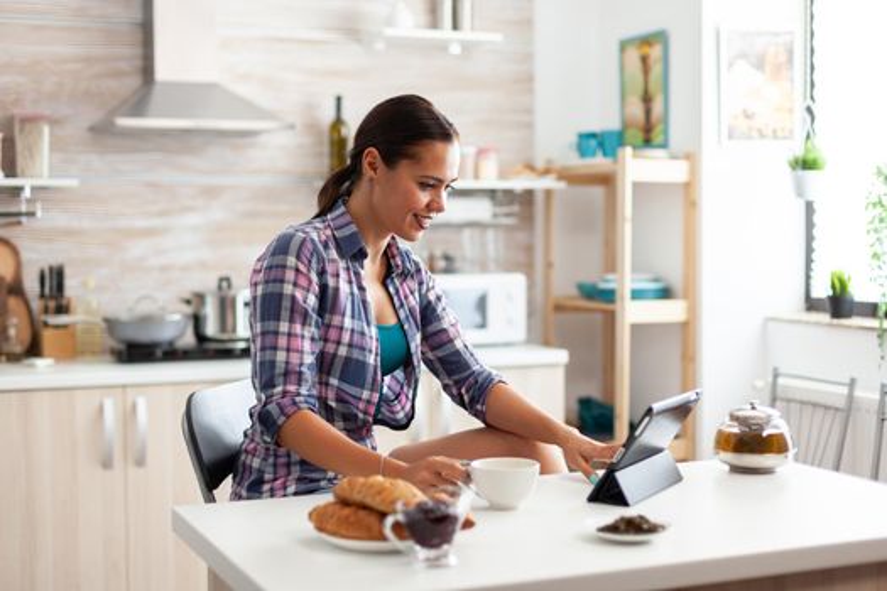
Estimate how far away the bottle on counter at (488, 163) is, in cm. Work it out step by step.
Edge pixels: (486, 147), (486, 180)
Physical span ≈ 12.0 cm
Apparent span = 180 − 147 = 33 px
Focal length ≈ 1340 px
Distance from the camera = focal length × physical span ÷ apparent span = 1340 × 12.0 ÷ 33 = 487.3 cm
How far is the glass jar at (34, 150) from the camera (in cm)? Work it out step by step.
Edge pixels: (31, 114), (31, 178)
Physical span ≈ 20.8 cm
Apparent span = 178 − 114 = 64 px
Distance from the camera = focal length × physical span ÷ apparent span = 1340 × 20.8 ÷ 64 = 435.5 cm
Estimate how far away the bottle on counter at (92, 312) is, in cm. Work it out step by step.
Edge pixels: (91, 276), (91, 358)
Physical span ≈ 27.6 cm
Apparent span = 358 − 276 = 82 px
Distance from the camera = focal length × physical span ÷ apparent span = 1340 × 27.6 ÷ 82 = 451.0 cm
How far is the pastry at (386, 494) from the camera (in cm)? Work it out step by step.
Edge pixels: (336, 484), (426, 499)
Physical span ≈ 13.1 cm
Apparent span = √((426 − 336)² + (499 − 484)²) = 91 px
Distance from the camera = focal length × physical span ÷ apparent span = 1340 × 13.1 ÷ 91 = 192.9 cm
